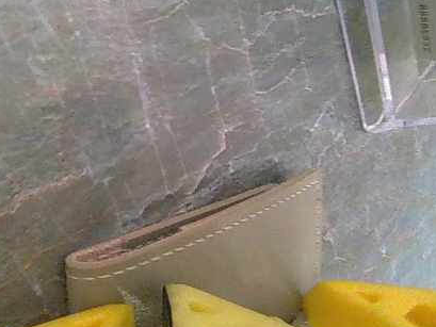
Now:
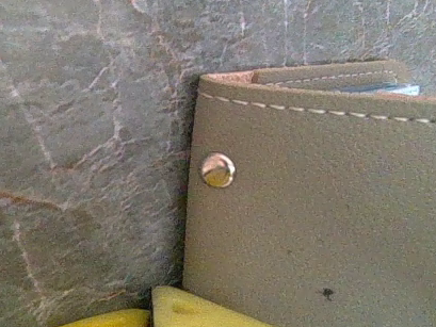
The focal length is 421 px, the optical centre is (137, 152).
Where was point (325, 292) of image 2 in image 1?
out of view
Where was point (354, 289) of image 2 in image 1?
out of view
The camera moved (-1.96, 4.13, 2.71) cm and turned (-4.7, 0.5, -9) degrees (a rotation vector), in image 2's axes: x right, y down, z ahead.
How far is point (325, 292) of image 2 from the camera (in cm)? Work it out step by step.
In image 1: out of view, so can't triangulate
Estimated depth ≈ 7.6 cm
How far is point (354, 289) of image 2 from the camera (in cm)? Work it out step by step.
In image 1: out of view, so can't triangulate
Estimated depth ≈ 7.4 cm
